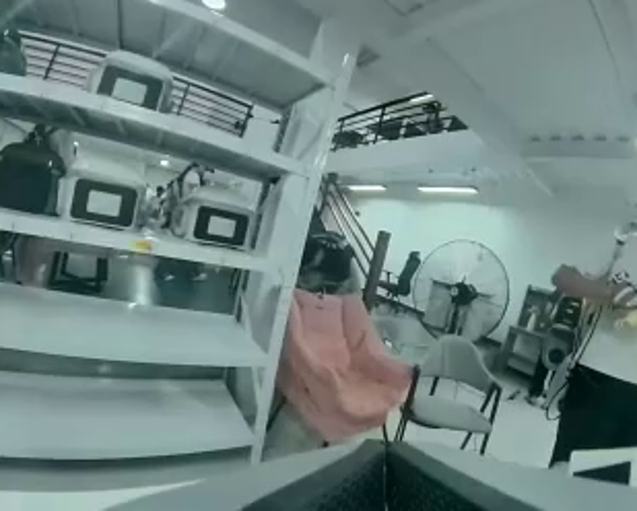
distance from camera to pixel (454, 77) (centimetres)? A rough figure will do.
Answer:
235 centimetres.
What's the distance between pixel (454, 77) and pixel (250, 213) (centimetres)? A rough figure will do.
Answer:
217 centimetres.
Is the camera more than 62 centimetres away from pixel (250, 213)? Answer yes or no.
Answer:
Yes.
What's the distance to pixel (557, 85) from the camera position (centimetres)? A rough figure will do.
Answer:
197 centimetres.
